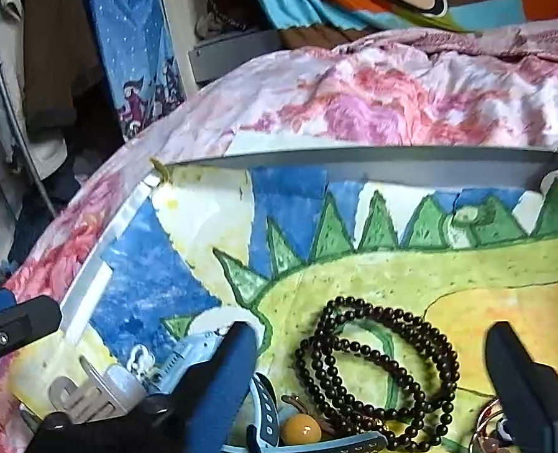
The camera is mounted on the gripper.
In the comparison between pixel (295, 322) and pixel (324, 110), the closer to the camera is pixel (295, 322).
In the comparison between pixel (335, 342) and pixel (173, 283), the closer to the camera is pixel (335, 342).
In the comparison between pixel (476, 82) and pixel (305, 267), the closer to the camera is pixel (305, 267).
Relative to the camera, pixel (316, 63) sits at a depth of 61.6 centimeters.
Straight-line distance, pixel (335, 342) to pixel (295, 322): 3.2 centimeters.
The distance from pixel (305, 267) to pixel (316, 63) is 47.7 centimeters.
